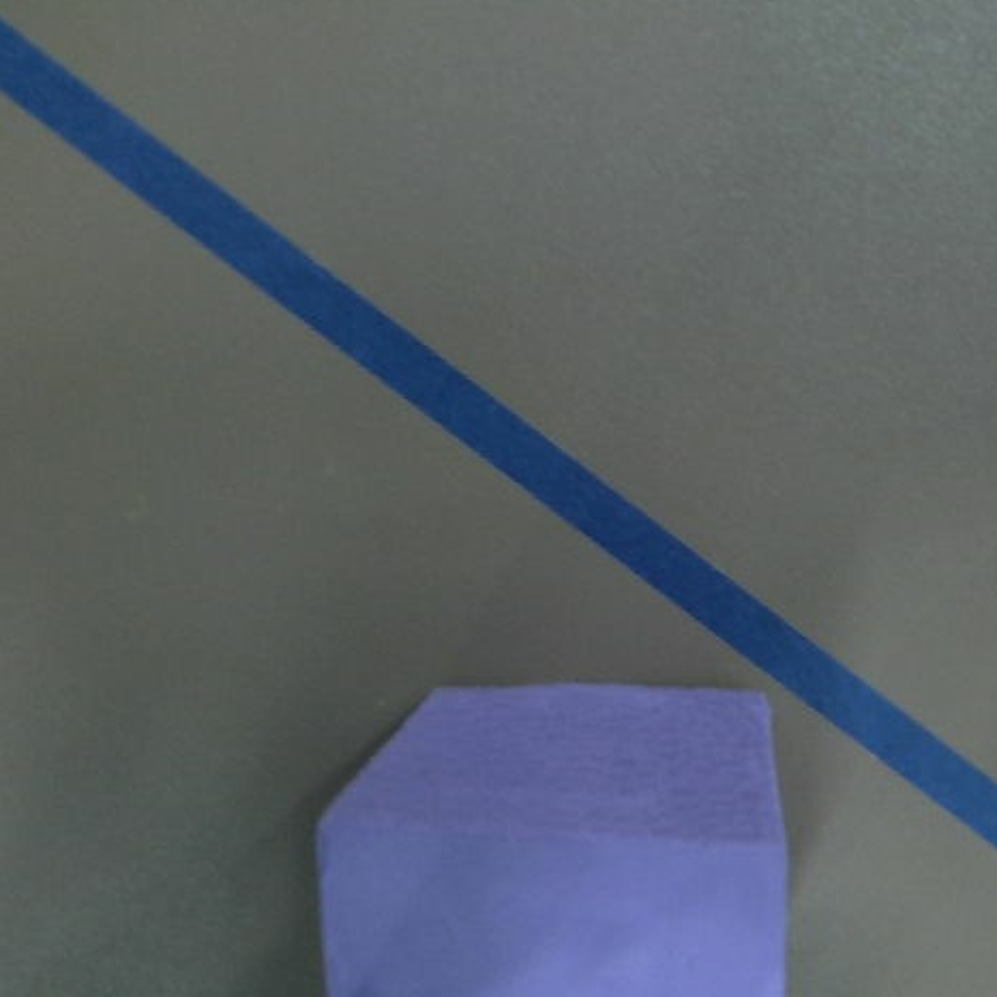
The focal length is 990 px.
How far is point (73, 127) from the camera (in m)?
0.17
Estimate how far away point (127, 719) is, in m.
0.19
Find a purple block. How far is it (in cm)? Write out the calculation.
Position in the image: (543, 841)
Endpoints: (318, 840), (783, 840)
Size in pixels = 783 - 318 = 465 px
Physical size: about 6.1 cm
Depth = focal length * physical size / size in pixels = 990 * 6.1 / 465 = 13.0 cm
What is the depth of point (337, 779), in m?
0.19
